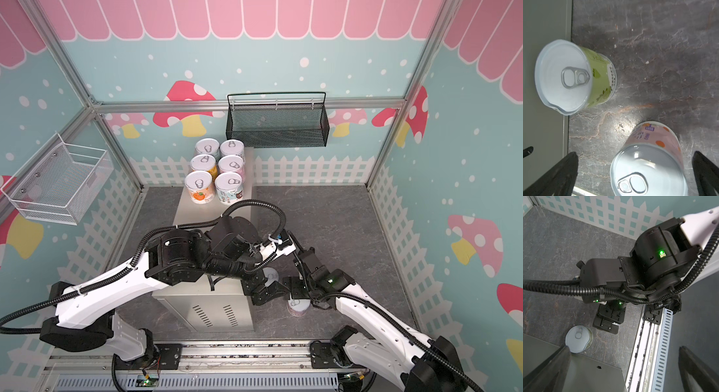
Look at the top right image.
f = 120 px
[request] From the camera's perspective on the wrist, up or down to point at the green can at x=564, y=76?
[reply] Up
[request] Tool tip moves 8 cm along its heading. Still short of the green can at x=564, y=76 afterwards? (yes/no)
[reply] No
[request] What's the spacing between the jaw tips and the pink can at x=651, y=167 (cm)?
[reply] Approx. 2.6 cm
